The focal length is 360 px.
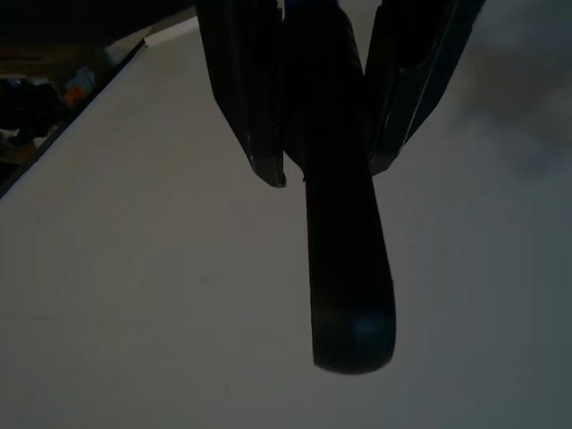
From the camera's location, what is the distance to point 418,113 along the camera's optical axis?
2.92 inches

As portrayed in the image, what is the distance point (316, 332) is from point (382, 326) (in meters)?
0.011

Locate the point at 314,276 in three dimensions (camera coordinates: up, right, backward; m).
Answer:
(-0.009, 0.005, -0.060)

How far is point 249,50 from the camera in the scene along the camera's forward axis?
6.1 centimetres

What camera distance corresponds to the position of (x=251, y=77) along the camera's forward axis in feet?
0.209

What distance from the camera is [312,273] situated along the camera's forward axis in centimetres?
6.0

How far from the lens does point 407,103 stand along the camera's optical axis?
0.070m

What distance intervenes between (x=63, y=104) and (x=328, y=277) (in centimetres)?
102.6

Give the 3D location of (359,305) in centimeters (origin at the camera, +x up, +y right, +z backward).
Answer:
(-1.3, 1.1, -5.5)

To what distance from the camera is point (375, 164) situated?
0.281ft

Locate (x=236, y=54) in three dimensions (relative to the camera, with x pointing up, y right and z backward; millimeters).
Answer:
(29, -9, -61)

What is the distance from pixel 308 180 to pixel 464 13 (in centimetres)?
3.7

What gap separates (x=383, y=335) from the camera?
55mm

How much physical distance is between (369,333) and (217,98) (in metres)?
0.053

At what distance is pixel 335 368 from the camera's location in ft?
0.190

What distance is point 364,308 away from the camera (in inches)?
2.16
